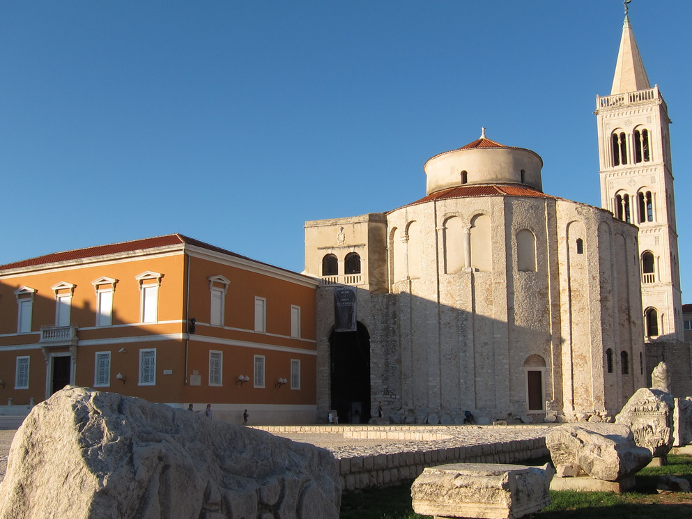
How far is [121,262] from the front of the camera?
93.6ft

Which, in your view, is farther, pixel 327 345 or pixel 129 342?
pixel 327 345

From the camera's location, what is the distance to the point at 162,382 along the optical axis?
86.8 ft

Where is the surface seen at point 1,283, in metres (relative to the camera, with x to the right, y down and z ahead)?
(-14.43, 1.02, 31.77)

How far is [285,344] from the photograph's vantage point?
31685mm

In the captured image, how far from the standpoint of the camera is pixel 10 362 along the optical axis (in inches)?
1206

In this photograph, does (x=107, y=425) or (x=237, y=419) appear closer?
(x=107, y=425)

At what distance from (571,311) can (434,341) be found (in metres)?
6.15

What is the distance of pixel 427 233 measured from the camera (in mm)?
33568

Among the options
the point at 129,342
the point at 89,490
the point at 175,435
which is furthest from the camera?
the point at 129,342

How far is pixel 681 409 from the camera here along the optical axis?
43.7 ft

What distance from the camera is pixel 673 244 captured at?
50.1m

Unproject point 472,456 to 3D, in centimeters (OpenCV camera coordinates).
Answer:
(193, 302, 1110)

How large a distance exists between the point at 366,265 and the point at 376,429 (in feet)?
53.8

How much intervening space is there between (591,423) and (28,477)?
8506 millimetres

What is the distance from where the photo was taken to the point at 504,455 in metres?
12.0

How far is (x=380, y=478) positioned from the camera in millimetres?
9369

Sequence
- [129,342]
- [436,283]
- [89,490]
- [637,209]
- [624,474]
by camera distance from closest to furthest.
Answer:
1. [89,490]
2. [624,474]
3. [129,342]
4. [436,283]
5. [637,209]

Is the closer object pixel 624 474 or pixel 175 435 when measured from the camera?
pixel 175 435

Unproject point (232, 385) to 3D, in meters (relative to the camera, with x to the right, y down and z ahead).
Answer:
(-4.30, 4.81, 28.18)

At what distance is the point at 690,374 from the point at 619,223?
44.0 ft

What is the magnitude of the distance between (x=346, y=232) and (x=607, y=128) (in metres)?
25.7

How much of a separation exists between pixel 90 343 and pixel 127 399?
26940mm
